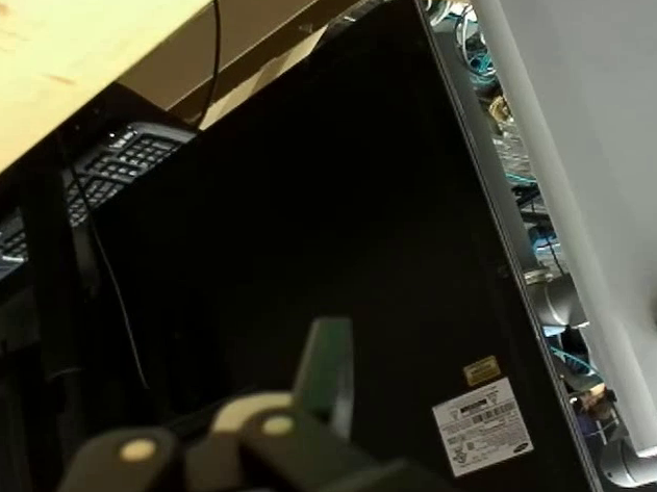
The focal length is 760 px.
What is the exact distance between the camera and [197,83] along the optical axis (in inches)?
65.65

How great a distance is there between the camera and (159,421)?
1.047 m

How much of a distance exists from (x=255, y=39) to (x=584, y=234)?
3.145 feet

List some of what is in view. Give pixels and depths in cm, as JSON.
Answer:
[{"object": "large black screen", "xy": [304, 233], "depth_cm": 95.0}]

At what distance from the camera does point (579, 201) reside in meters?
1.132

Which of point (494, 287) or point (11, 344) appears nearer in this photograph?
point (494, 287)

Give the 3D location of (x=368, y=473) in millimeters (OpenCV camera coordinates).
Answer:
(5, 29, 95)

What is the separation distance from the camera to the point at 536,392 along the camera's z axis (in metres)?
0.729

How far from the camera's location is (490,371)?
0.757 metres

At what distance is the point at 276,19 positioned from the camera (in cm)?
176.9

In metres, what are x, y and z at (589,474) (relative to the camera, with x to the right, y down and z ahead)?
(0.247, 0.217, 0.695)

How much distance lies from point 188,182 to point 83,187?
26.3 centimetres

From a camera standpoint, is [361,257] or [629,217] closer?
[361,257]

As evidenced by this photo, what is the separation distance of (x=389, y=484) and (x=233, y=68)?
5.761ft

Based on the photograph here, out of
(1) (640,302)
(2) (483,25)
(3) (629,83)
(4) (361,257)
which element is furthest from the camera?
(2) (483,25)

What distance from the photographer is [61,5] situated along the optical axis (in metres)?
0.535

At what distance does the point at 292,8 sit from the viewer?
5.830 ft

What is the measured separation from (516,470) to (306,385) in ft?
2.138
